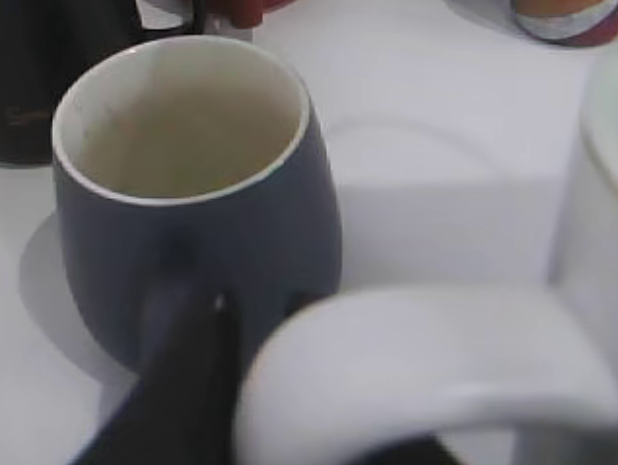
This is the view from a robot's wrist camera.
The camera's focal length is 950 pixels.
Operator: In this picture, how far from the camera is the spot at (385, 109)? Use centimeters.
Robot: About 41.3 cm.
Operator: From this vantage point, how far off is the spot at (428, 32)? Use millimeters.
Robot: About 453 mm.
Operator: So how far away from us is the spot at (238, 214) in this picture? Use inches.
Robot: About 10.5 in.
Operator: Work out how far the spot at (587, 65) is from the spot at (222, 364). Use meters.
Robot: About 0.366 m.
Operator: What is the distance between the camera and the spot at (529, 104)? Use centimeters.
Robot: About 41.1 cm.
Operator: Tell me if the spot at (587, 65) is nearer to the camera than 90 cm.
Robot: Yes.
